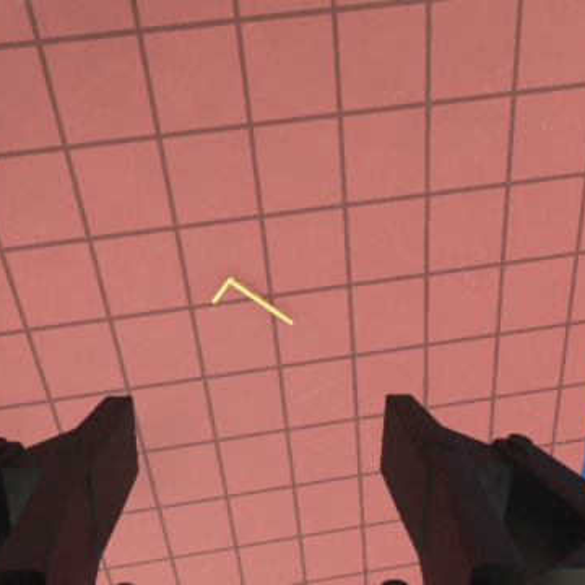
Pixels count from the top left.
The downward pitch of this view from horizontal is 70°.
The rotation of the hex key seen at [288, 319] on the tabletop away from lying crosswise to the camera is 38°.
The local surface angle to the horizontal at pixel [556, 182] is 0°.
